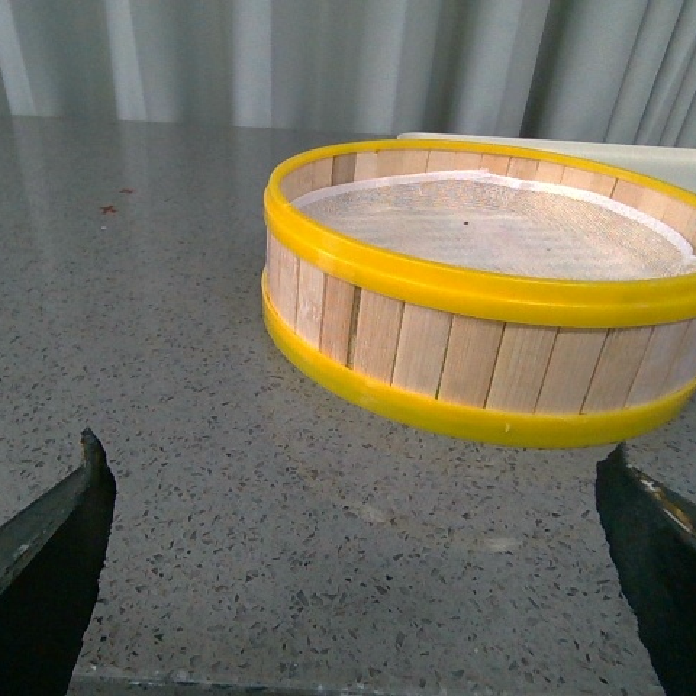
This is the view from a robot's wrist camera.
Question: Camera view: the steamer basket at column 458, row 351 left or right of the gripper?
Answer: right

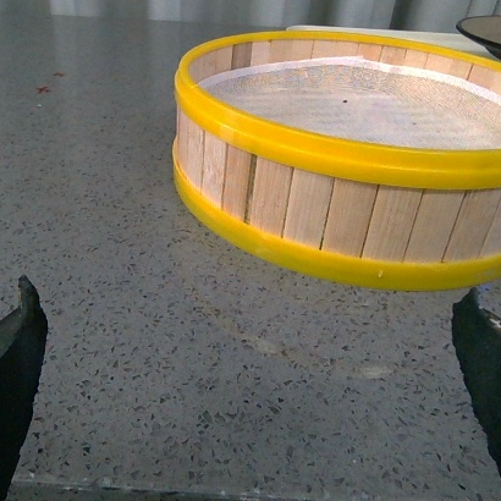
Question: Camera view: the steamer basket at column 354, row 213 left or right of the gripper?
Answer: right

